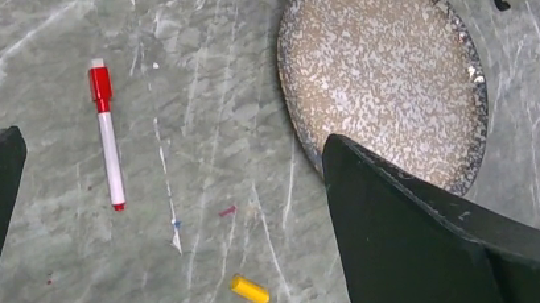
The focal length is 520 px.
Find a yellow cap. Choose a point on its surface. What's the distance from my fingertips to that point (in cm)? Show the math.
Where the fingertips would meet: at (173, 143), depth ≈ 14.9 cm
Yellow cap: at (250, 290), depth ≈ 40.1 cm
Forward = object depth - fingertip depth = 40.1 - 14.9 = 25.2 cm
Right of the fingertips ≈ 5.0 cm
Down from the fingertips ≈ 14.5 cm
Total distance = sqrt(forward^2 + right^2 + down^2) = sqrt(25.2^2 + 5.0^2 + 14.5^2) = 29.5 cm
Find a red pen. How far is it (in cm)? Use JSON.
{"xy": [107, 138], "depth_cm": 37.6}
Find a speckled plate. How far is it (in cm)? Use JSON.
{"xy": [382, 73], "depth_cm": 51.6}
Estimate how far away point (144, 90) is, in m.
0.407
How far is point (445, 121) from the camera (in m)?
0.542
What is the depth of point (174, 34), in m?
0.430
